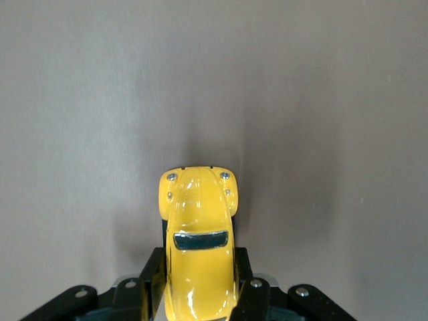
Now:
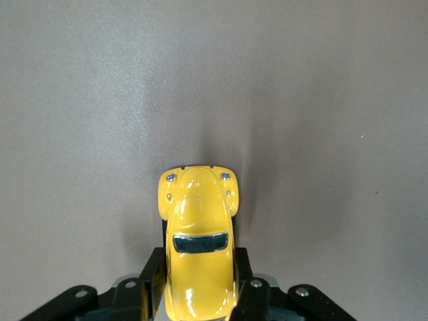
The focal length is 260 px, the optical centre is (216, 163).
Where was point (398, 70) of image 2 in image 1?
[378, 287]
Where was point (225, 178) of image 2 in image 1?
moved
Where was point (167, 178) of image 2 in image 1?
moved
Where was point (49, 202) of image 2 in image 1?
out of view
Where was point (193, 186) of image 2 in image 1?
moved
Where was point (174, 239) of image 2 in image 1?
moved
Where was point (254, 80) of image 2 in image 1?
hidden
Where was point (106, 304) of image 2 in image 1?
on the gripper
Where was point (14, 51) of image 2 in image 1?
[38, 301]
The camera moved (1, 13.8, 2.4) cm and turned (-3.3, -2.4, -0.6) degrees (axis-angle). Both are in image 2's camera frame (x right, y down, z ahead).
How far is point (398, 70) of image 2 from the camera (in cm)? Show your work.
Same point in image 1: (378, 287)
Lens distortion: small
Without the rotation = (378, 287) rotated by (3.3, 2.4, 0.6) degrees = (388, 274)
Parallax in y = 274 - 70 = 204 px
Pixels from centre = 274 - 163 = 111 px
Depth = (focal length · move down - pixels from centre · move ahead) / parallax = (260 · 13.8 - 111 · 2.4) / 204 = (3588 - 266.4) / 204 = 3321.6 / 204 = 16.3 cm
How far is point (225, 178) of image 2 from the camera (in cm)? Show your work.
Same point in image 1: it moved, so can't triangulate
Estimated depth ≈ 14.6 cm
